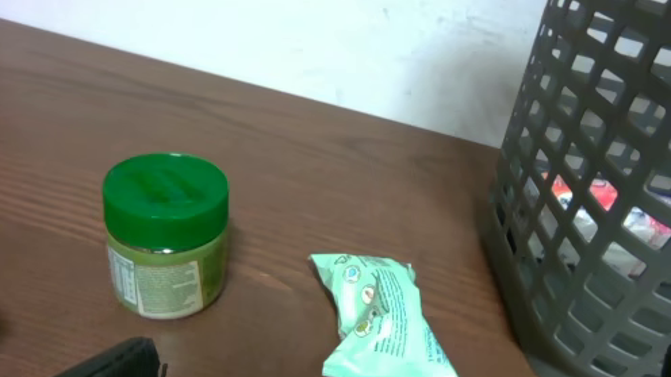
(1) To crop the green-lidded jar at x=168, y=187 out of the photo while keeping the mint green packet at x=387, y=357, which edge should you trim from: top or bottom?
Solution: top
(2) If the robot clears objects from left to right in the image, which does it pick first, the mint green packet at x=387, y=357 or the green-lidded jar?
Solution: the green-lidded jar
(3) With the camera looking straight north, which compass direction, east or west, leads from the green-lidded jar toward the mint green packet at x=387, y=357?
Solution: east
